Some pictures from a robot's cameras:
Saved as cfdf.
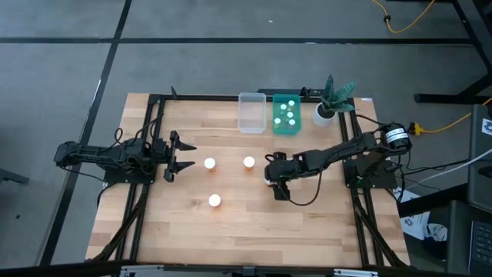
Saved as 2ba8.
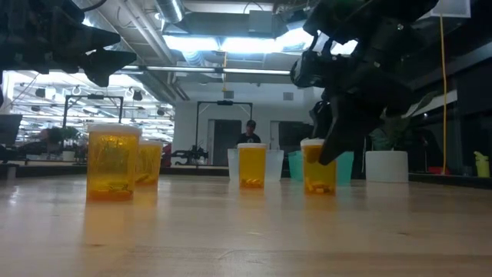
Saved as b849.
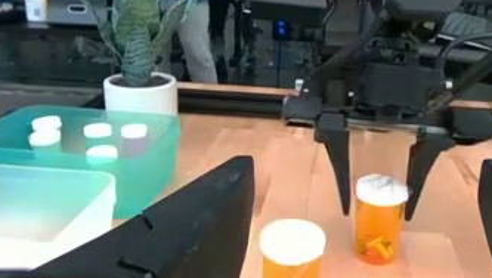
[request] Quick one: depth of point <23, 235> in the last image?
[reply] about 48.5 cm
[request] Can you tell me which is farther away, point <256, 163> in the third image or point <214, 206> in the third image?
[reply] point <256, 163> in the third image
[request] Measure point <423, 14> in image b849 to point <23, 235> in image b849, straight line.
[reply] about 40.6 cm
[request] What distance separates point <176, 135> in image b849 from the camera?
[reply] about 58.3 cm
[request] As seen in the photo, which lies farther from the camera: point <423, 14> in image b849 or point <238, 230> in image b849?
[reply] point <423, 14> in image b849
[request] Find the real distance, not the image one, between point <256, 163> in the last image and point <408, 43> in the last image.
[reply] about 32.0 cm
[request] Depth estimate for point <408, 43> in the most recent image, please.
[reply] about 36.8 cm
